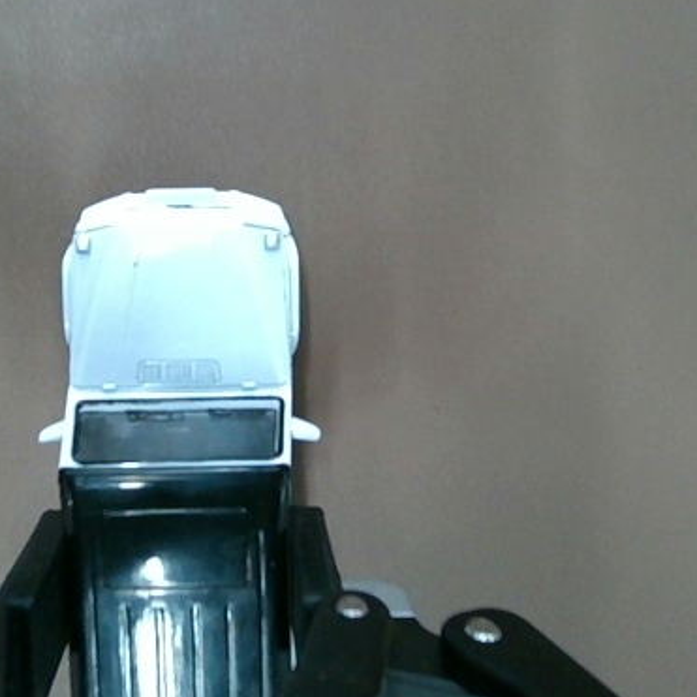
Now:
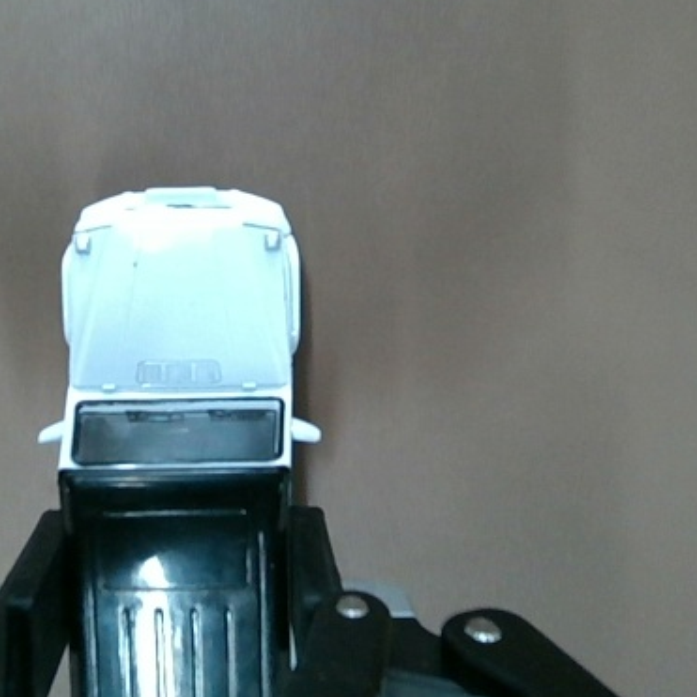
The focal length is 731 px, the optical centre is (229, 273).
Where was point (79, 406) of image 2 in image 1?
moved
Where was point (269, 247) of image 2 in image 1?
moved
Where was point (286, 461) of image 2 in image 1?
moved
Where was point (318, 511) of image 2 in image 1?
on the gripper
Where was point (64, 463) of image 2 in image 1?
moved
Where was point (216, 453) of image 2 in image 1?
moved
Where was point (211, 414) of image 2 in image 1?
moved
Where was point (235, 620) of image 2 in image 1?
moved
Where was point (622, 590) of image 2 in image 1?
out of view
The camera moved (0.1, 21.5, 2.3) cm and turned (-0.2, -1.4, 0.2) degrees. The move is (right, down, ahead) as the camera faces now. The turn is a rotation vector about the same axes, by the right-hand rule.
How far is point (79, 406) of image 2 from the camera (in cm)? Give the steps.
Match in image 1: it moved, so can't triangulate
Depth by eye ≈ 14.7 cm
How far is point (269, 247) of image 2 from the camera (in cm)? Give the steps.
Match in image 1: it moved, so can't triangulate
Depth by eye ≈ 15.6 cm
